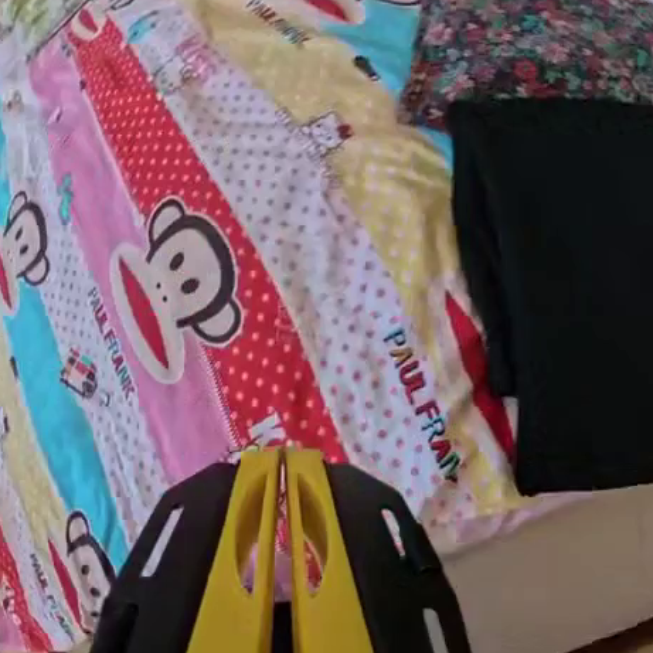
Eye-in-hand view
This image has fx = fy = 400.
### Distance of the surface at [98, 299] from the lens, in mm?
433 millimetres or so.

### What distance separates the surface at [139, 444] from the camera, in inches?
Around 15.2 inches.

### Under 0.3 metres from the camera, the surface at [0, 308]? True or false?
false

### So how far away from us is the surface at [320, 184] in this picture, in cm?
Roughly 35.8 centimetres.

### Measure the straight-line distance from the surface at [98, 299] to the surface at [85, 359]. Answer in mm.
I get 73 millimetres.

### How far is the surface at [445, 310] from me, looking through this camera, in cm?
Its depth is about 32.3 centimetres.

